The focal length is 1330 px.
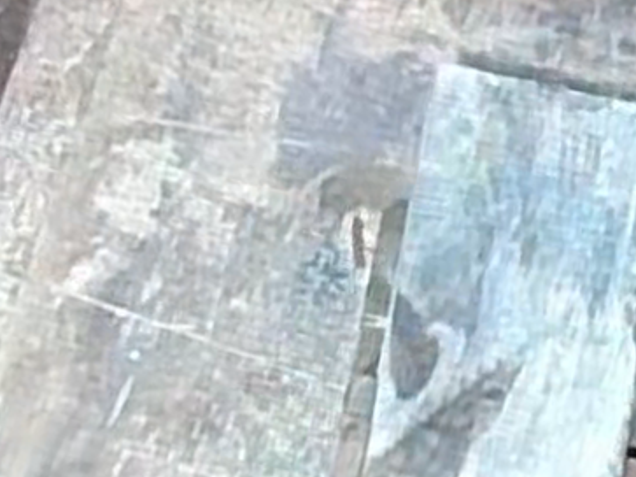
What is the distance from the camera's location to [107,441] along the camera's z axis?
2.066 feet

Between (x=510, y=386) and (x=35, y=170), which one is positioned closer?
(x=510, y=386)

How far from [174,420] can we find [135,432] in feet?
0.061

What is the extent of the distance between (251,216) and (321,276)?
0.046m

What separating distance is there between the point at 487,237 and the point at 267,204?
0.140 metres

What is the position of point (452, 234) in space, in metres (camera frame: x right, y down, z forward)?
(0.056, -0.002, 0.555)

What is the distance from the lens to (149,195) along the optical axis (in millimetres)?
658

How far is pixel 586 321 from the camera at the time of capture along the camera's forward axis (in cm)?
54.8

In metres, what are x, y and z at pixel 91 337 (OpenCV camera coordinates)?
(-0.107, 0.047, 0.642)

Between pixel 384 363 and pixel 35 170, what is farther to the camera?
pixel 35 170

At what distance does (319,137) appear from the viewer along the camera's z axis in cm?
66.5

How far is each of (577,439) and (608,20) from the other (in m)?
0.245

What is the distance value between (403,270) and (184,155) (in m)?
0.161

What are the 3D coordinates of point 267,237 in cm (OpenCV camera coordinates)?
(-2.5, 0.0, 65.3)

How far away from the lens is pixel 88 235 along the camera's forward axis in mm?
654

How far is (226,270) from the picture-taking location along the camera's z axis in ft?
2.125

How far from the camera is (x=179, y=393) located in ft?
2.085

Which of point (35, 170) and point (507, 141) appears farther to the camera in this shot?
point (35, 170)

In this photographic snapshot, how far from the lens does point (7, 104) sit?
27.41 inches

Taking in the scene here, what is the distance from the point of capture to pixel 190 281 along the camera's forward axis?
647 mm

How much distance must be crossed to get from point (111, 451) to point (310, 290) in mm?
121
